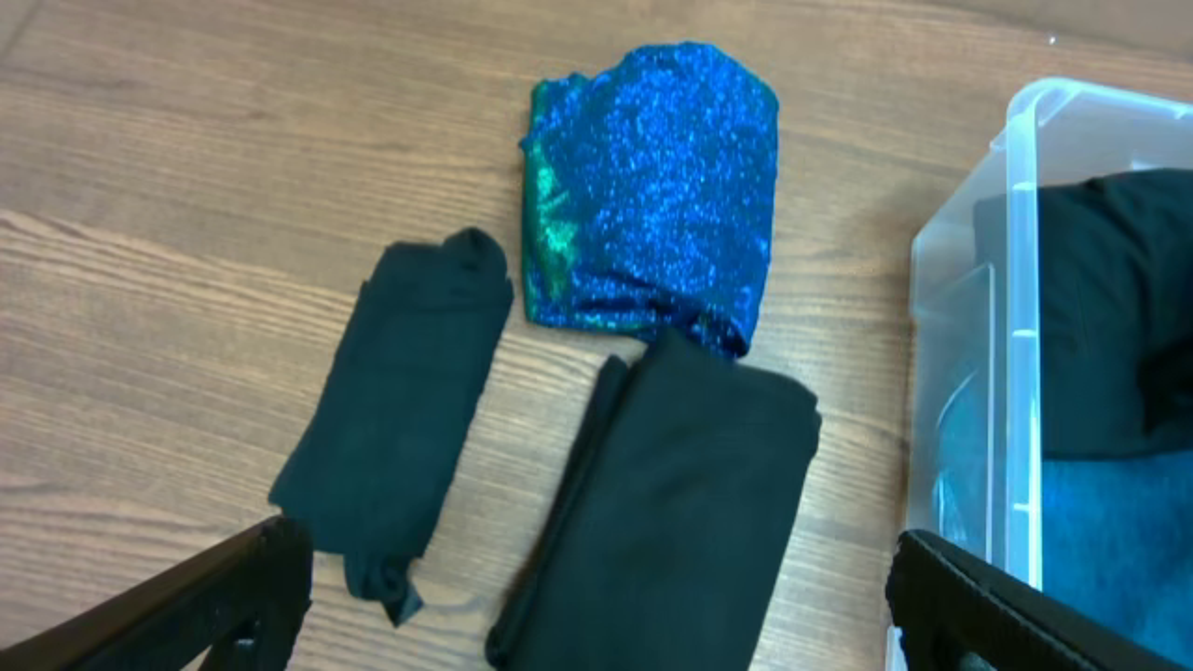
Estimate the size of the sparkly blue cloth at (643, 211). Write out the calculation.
True span ≈ 19.5 cm
Edge pixels: (634, 334), (657, 47)
Span in pixels = √((657 − 634)² + (334 − 47)²) = 288 px
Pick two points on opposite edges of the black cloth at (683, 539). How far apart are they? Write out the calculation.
True span ≈ 12.9 cm
Edge pixels: (559, 489), (775, 577)
Span in pixels = √((775 − 559)² + (577 − 489)²) = 233 px
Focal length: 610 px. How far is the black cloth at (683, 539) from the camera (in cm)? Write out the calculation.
Distance from the camera = focal length × true span ÷ span in pixels = 610 × 12.9 ÷ 233 = 33.8 cm
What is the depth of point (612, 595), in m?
0.315
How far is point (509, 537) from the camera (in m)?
0.369
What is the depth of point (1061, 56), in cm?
50.2
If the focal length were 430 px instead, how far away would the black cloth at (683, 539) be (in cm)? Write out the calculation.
Distance from the camera = focal length × true span ÷ span in pixels = 430 × 12.9 ÷ 233 = 23.8 cm
